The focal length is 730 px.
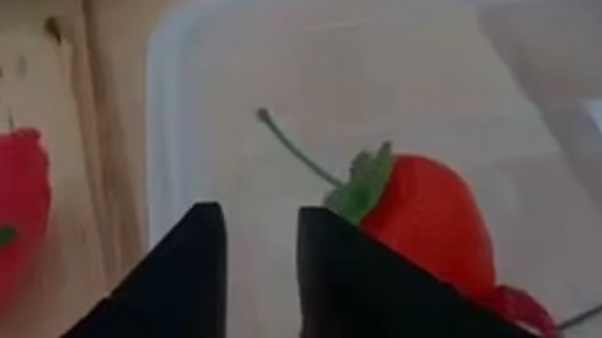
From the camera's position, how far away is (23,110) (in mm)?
238

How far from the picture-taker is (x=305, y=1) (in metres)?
0.263

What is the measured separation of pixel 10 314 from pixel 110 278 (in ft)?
0.096

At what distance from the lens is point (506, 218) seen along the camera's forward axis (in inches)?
8.29

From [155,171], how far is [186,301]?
154 mm

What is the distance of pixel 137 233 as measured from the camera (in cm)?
20.9

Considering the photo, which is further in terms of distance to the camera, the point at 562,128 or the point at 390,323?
the point at 562,128

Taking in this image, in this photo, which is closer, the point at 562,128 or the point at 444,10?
the point at 562,128

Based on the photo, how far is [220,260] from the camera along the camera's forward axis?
8.8 centimetres

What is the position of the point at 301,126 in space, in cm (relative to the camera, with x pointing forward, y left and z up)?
(22.9, 0.1, 1.3)

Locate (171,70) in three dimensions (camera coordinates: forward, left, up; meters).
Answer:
(0.247, 0.045, 0.034)

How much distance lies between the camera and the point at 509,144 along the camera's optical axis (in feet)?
0.735

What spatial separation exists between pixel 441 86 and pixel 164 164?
0.091m

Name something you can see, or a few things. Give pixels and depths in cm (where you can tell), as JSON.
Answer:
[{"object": "green stem", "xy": [368, 182]}, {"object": "tub", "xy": [504, 43], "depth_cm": 24.7}]

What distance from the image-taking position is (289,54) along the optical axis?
247mm

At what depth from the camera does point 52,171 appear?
0.728ft

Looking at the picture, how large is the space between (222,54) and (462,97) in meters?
0.080

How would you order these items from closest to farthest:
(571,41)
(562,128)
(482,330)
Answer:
(482,330) < (562,128) < (571,41)
